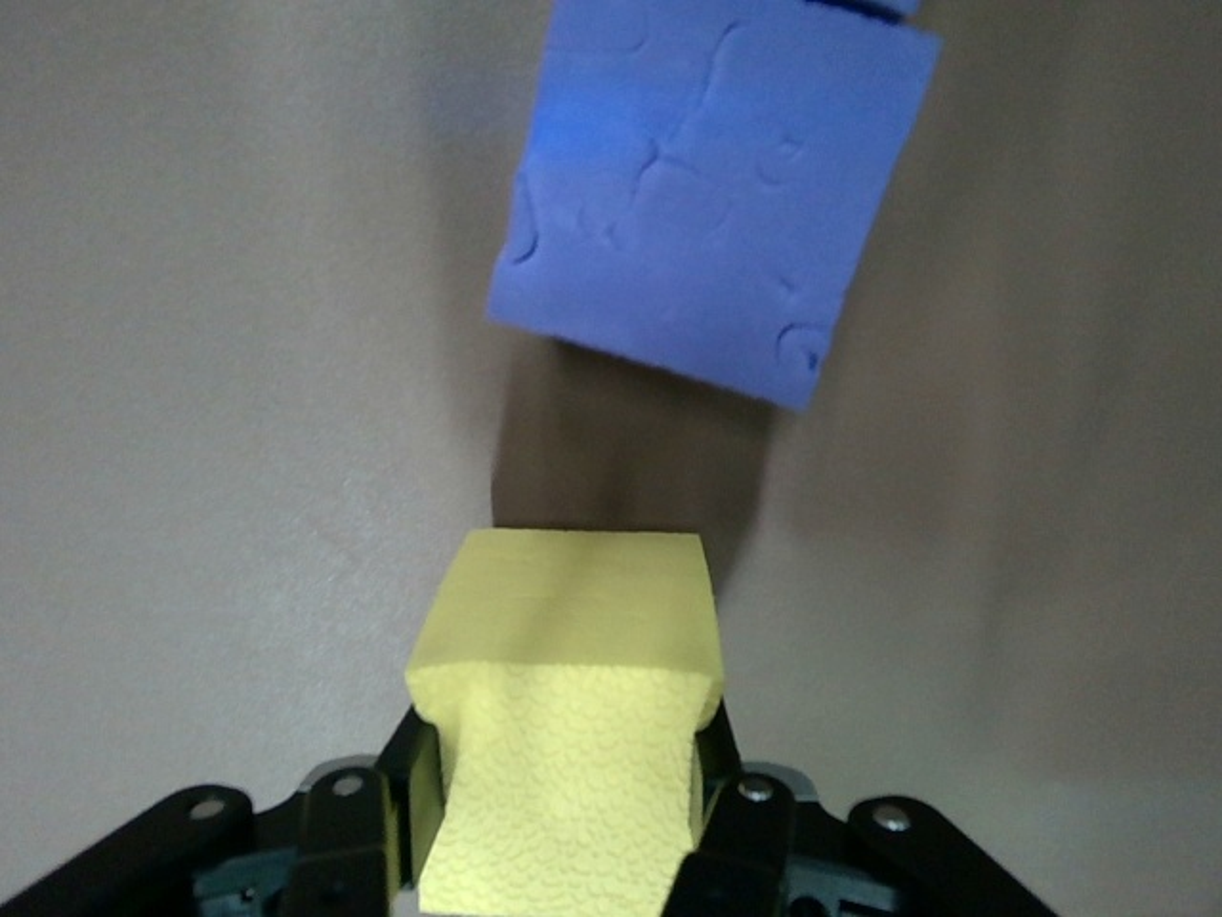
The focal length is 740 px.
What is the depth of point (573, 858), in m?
0.143
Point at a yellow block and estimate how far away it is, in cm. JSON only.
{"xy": [566, 677], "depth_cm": 13.3}
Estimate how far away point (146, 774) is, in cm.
22.4
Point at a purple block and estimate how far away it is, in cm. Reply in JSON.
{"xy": [715, 144], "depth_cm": 11.9}
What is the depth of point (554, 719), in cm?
13.5
